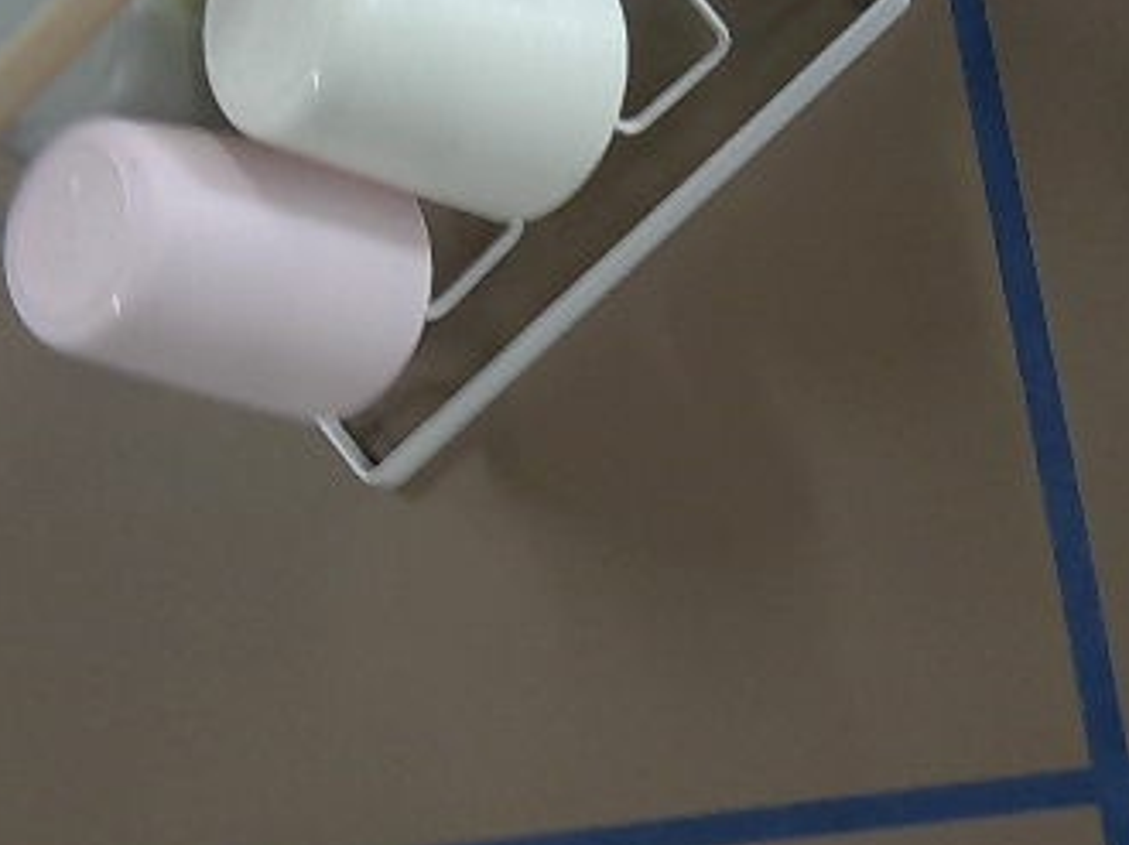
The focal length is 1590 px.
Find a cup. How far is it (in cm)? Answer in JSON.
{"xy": [439, 59], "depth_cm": 37.1}
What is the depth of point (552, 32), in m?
0.39
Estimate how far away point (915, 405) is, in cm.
45.2
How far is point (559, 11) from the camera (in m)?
0.39
